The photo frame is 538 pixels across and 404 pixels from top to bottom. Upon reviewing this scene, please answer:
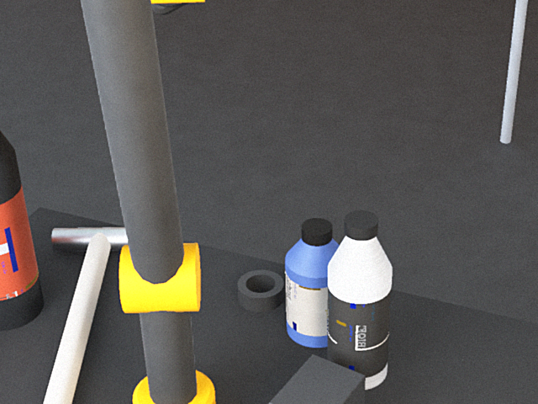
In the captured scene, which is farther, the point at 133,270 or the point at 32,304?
the point at 32,304

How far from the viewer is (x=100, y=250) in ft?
3.61

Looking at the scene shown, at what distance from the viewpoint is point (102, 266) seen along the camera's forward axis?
1082mm

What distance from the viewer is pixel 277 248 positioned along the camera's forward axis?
2297mm

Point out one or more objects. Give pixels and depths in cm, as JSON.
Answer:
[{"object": "hammer", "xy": [81, 302], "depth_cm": 101.9}]

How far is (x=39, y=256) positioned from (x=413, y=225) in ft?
4.50

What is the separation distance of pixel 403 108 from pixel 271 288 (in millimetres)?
1884

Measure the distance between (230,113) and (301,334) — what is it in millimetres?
1940

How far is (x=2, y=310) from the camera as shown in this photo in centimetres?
100.9

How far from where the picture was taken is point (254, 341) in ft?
3.28

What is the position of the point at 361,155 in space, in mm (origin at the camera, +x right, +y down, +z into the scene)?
(251, -126, 2652)

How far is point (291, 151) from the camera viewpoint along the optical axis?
2677 mm

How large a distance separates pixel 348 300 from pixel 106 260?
336mm

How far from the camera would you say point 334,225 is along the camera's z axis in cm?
237.0

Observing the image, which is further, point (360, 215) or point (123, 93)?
point (360, 215)

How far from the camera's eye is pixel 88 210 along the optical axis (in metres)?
2.46

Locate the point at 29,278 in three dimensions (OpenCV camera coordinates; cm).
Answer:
(-24.7, 7.9, 101.4)

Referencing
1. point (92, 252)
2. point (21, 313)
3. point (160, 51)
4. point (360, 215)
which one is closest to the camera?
point (360, 215)
